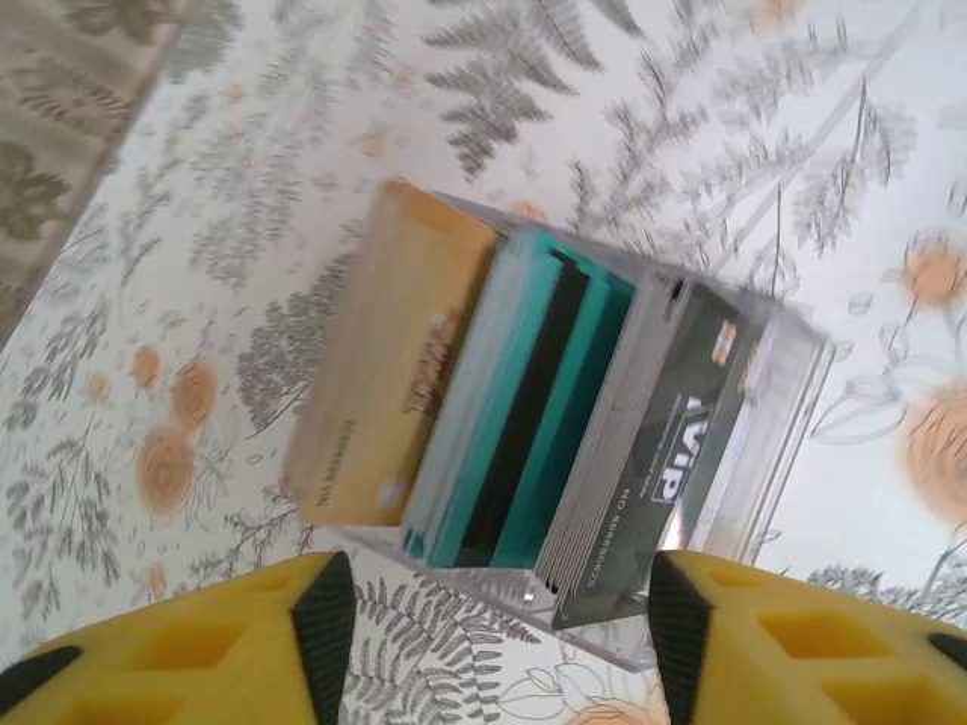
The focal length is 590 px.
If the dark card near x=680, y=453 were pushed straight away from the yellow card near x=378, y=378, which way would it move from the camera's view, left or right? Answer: right
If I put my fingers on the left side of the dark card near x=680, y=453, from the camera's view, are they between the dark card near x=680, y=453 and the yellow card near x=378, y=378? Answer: yes
